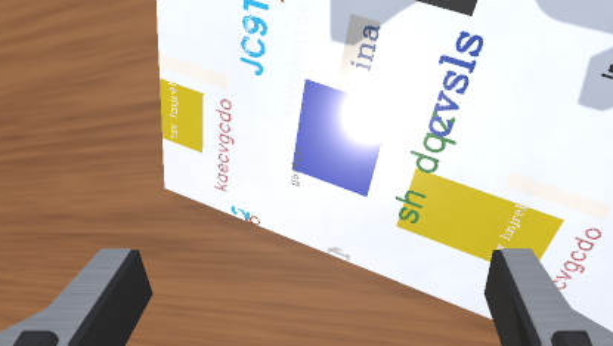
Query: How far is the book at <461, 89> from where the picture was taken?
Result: 0.155 m
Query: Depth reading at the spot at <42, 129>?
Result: 0.290 m
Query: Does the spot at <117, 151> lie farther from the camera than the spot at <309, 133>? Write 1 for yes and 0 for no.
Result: 1
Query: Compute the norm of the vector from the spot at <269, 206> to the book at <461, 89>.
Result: 0.119 m
